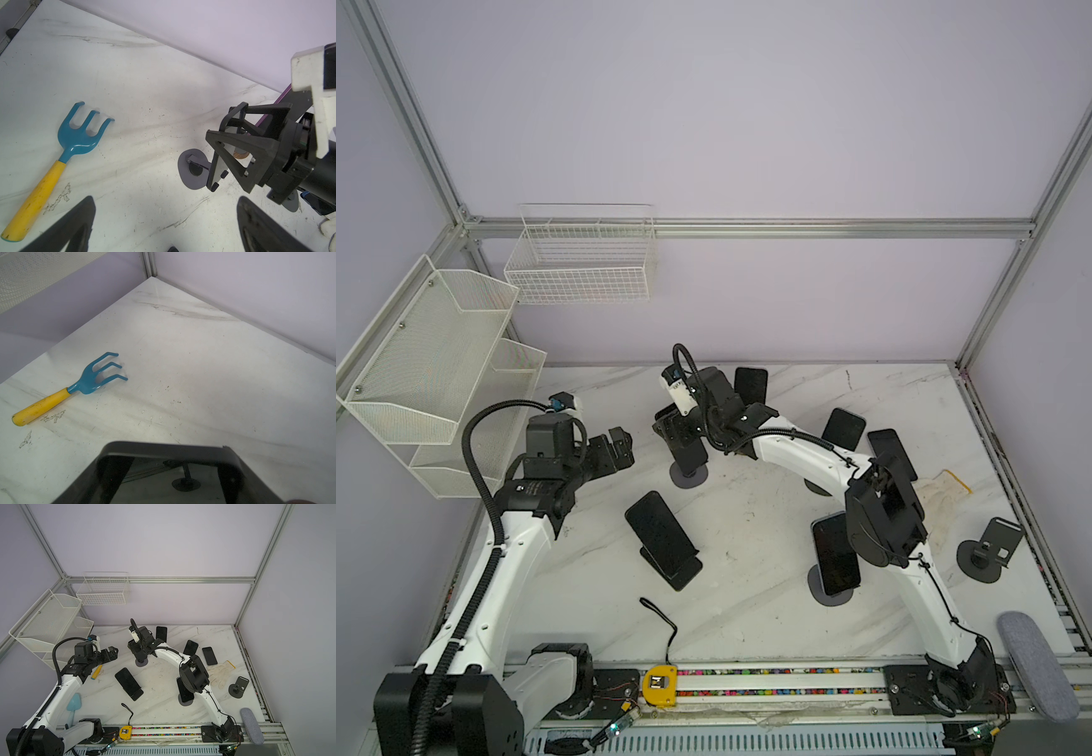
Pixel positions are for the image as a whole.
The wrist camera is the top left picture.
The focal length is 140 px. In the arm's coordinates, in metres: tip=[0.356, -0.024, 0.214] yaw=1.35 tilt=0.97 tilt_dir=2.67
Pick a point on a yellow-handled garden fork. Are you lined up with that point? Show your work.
Yellow-handled garden fork: at (78, 139)
Spot straight below the gripper: (131, 200)
Gap right in the image ≈ -0.103 m
Gap up in the image ≈ 0.089 m
Image right, in the arm's axes = (cos(yaw), sin(yaw)) = (cos(1.35), sin(1.35)) = (0.219, 0.976)
Image up, in the arm's axes = (-sin(yaw), cos(yaw)) = (-0.976, 0.219)
Move = gap right × image right + gap up × image up = -0.103 × (0.219, 0.976) + 0.089 × (-0.976, 0.219) = (-0.109, -0.081) m
Goal = tip + move = (0.356, -0.024) + (-0.109, -0.081) = (0.247, -0.105) m
Distance to move = √((-0.109)² + (-0.081)²) = 0.136 m
Lined up (within 0.02 m)? 0.136 ≥ 0.02, so no
